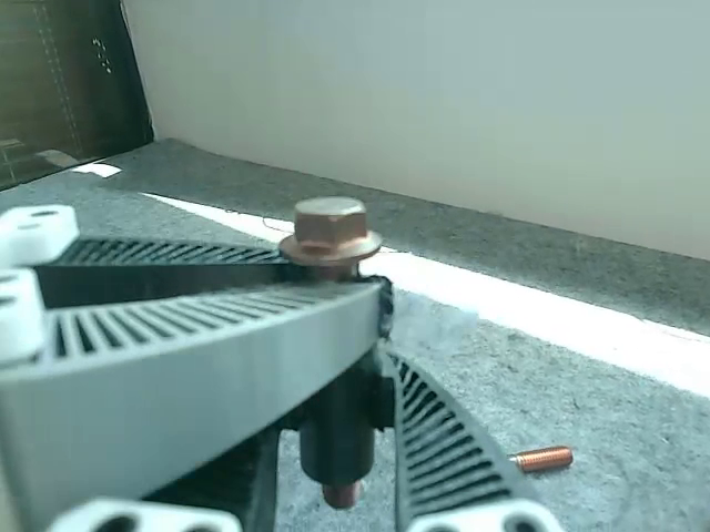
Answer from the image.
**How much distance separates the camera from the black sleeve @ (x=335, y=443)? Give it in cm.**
11.8

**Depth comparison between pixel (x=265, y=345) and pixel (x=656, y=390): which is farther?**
pixel (x=656, y=390)

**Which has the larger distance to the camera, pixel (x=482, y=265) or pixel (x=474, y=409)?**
pixel (x=482, y=265)

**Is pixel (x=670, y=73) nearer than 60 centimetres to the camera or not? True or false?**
true

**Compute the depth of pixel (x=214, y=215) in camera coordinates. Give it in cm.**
52.4

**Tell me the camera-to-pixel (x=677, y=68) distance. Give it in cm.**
36.9

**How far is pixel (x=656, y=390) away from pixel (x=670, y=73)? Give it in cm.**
23.8

